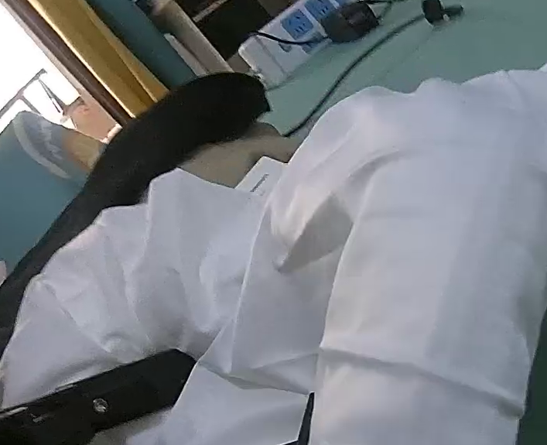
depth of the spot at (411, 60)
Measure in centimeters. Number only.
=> 37.6
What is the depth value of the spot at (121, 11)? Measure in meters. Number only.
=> 1.391
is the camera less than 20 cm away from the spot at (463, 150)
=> yes
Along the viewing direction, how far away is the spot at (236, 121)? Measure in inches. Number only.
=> 13.4
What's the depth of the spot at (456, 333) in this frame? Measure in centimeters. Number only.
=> 6.8
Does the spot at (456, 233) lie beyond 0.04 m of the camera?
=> yes
